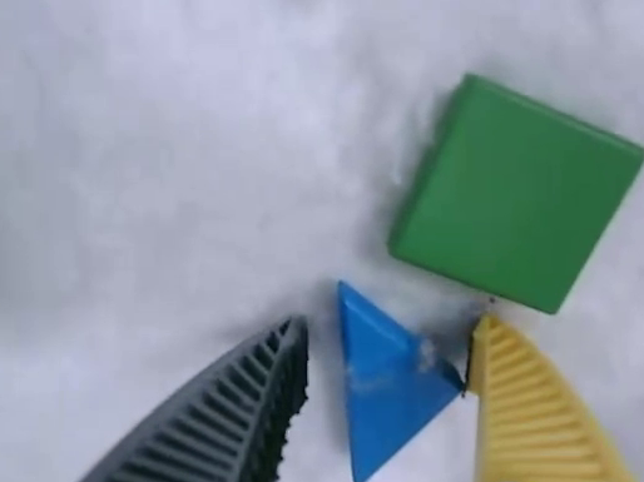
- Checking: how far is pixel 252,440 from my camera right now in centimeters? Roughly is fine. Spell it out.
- nine centimetres
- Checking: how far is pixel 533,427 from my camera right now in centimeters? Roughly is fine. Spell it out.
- nine centimetres
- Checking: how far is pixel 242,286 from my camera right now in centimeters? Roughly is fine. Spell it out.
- twelve centimetres
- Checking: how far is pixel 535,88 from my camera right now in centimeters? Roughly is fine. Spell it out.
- eleven centimetres
